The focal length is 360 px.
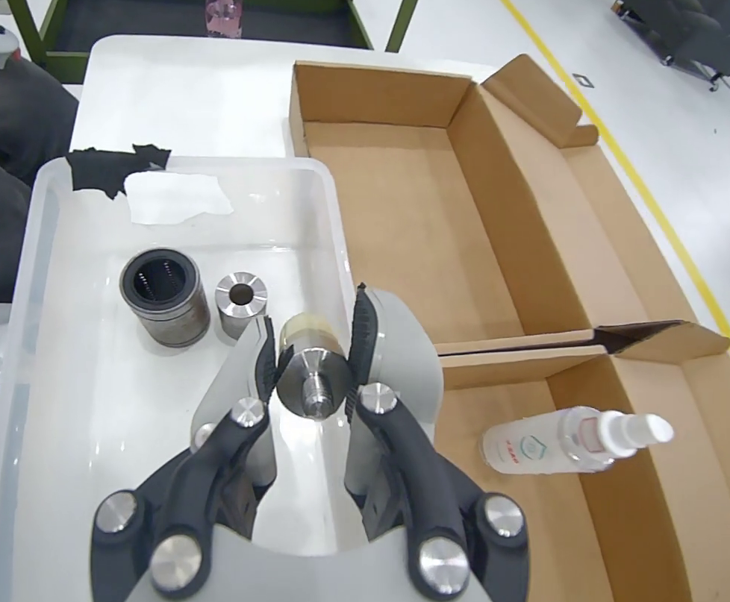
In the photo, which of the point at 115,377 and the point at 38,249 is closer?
the point at 38,249

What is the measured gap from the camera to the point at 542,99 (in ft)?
1.561

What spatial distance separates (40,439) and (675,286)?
68.1 centimetres

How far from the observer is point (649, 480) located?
266mm

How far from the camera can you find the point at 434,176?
43.6 cm

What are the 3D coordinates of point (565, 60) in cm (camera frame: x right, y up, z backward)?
(117.8, 141.6, -218.3)

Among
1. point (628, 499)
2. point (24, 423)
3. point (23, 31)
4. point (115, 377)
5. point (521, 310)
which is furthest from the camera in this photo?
point (23, 31)

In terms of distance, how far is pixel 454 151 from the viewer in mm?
465

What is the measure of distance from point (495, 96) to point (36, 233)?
0.482 meters

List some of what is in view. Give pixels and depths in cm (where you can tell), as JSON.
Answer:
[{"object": "silver ring", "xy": [241, 303]}, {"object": "small metal peg", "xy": [307, 383], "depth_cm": 10.8}]

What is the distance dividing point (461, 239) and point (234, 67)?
0.359m

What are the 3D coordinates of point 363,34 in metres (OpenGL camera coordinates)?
(-0.006, 0.622, -0.839)

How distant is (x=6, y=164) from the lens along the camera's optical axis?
51.7 centimetres

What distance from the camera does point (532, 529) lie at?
0.287 metres

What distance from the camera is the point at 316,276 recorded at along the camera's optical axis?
0.975 ft

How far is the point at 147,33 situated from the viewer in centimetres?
70.2

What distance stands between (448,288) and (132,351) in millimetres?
294

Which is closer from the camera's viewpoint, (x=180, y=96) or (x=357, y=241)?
(x=357, y=241)
